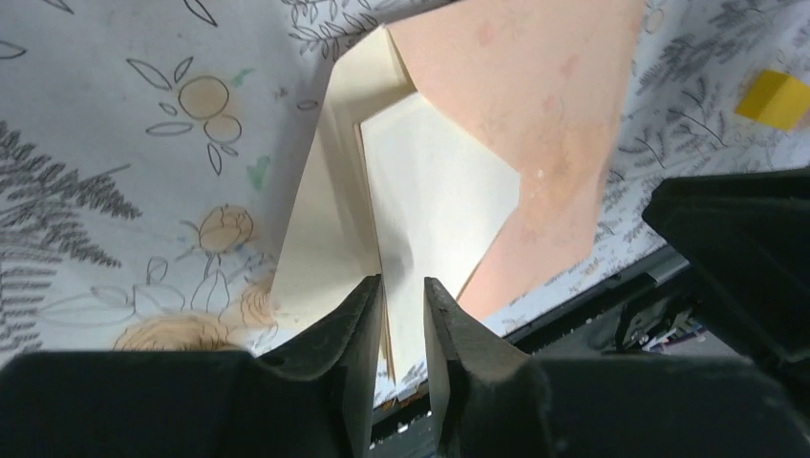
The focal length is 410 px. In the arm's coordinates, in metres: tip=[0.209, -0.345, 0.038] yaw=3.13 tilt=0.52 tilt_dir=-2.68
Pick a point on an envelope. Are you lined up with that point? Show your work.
Envelope: at (513, 64)
Where the gripper would land: (382, 258)
Offset right in the image ≈ 0.056 m
Offset up in the image ≈ 0.066 m
Image right, in the arm's axes = (cos(yaw), sin(yaw)) = (cos(3.13), sin(3.13)) = (-1.000, 0.012)
Image up, in the arm's axes = (-sin(yaw), cos(yaw)) = (-0.012, -1.000)
Move = offset right * image right + offset up * image up = 0.056 * (-1.000, 0.012) + 0.066 * (-0.012, -1.000) = (-0.057, -0.065) m
Goal = tip + move = (0.209, -0.345) + (-0.057, -0.065) = (0.152, -0.410) m
Length of the move = sqrt((-0.057)^2 + (-0.065)^2) = 0.086 m
Lined up (within 0.02 m)? 0.086 >= 0.02, so no
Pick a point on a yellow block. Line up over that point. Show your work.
Yellow block: at (775, 104)
Where the gripper would land: (382, 258)
Offset right in the image ≈ 0.234 m
Offset up in the image ≈ 0.029 m
Image right, in the arm's axes = (cos(yaw), sin(yaw)) = (cos(3.13), sin(3.13)) = (-1.000, 0.012)
Image up, in the arm's axes = (-sin(yaw), cos(yaw)) = (-0.012, -1.000)
Move = offset right * image right + offset up * image up = 0.234 * (-1.000, 0.012) + 0.029 * (-0.012, -1.000) = (-0.234, -0.026) m
Goal = tip + move = (0.209, -0.345) + (-0.234, -0.026) = (-0.025, -0.371) m
Length of the move = sqrt((-0.234)^2 + (-0.026)^2) = 0.235 m
Lined up already (within 0.02 m)? 0.235 >= 0.02, so no
